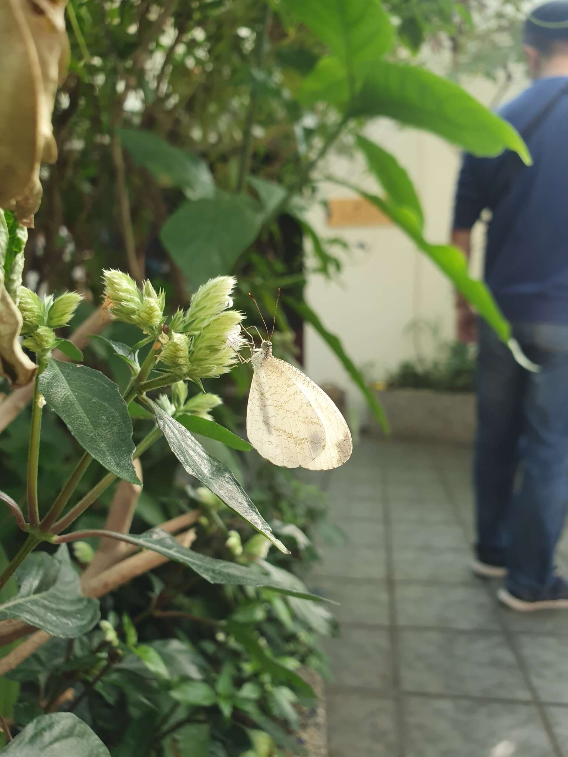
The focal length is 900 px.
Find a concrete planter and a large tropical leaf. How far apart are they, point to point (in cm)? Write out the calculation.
Concrete planter: pixel (429, 415), depth ≈ 289.4 cm
Large tropical leaf: pixel (435, 109), depth ≈ 83.3 cm
Difference in the image plane ≈ 49.0 cm
Depth difference = 289.4 − 83.3 = 206.1 cm
Straight-line distance = √(difference in the image plane² + depth difference²) = √(49.0² + 206.1²) = 211.8 cm
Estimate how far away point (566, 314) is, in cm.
136.6
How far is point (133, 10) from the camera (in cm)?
86.2
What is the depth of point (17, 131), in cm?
44.8
